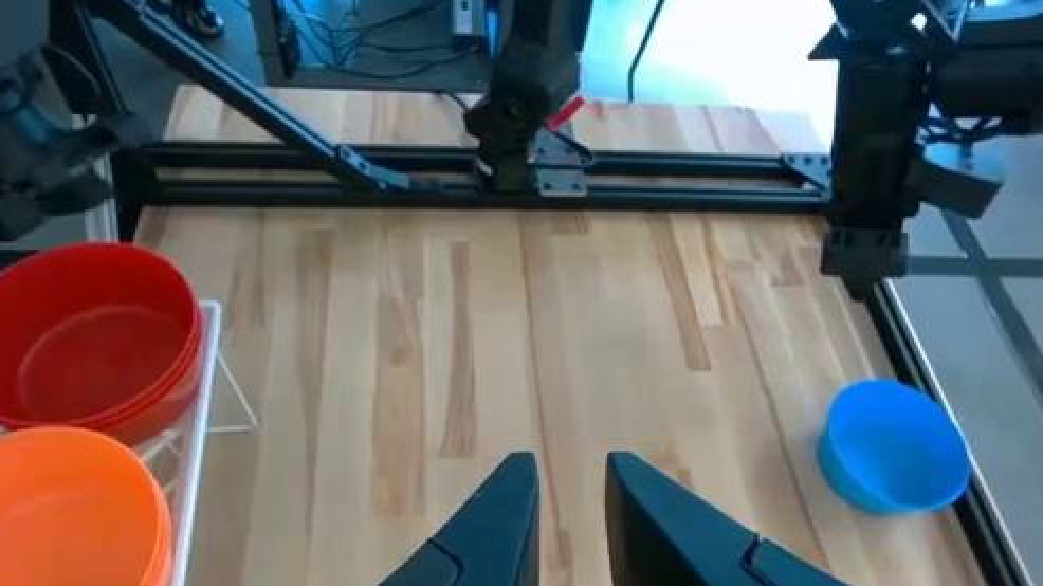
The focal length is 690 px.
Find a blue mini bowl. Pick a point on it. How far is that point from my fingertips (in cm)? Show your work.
Where the fingertips would meet: pixel (589, 491), depth ≈ 10.9 cm
Blue mini bowl: pixel (893, 447), depth ≈ 60.1 cm
Forward = object depth - fingertip depth = 60.1 - 10.9 = 49.2 cm
Right of the fingertips ≈ 31.5 cm
Down from the fingertips ≈ 4.6 cm
Straight-line distance = √(forward² + right² + down²) = √(49.2² + 31.5² + 4.6²) = 58.6 cm
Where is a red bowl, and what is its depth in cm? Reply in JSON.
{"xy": [75, 335], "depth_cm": 41.3}
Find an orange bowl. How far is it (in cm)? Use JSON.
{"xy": [20, 546], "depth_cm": 33.2}
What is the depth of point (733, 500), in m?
0.574
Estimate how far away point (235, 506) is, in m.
0.526
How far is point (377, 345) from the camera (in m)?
0.618
